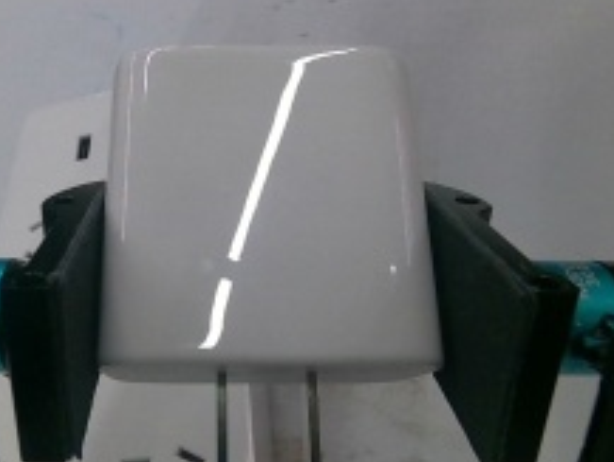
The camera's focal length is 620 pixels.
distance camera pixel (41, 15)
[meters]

Approximately 0.334 meters.

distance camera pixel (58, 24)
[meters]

Approximately 0.326 meters.

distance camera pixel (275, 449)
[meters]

Approximately 0.179 meters.

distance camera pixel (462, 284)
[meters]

Approximately 0.079 meters.

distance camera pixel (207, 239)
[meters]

Approximately 0.079 meters.

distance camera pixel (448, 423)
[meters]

Approximately 0.180 meters.

